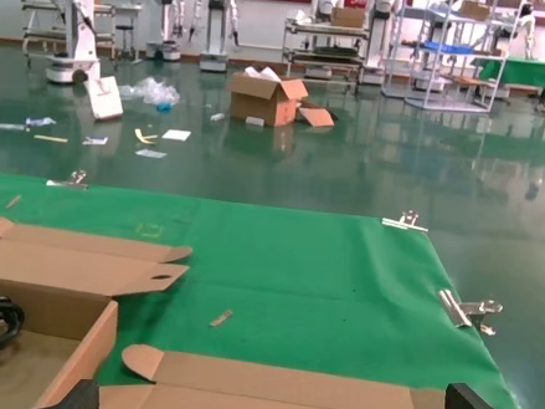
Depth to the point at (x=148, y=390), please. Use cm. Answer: About 43.4 cm.
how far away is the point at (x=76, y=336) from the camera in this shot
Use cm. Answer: About 49.1 cm.
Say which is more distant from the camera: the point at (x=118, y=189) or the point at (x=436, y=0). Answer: The point at (x=436, y=0).
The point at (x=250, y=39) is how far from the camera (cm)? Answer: About 688.9 cm.
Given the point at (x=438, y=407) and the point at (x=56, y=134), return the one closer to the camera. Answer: The point at (x=438, y=407).
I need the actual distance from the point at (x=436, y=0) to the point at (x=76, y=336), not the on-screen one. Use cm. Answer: About 709.7 cm.
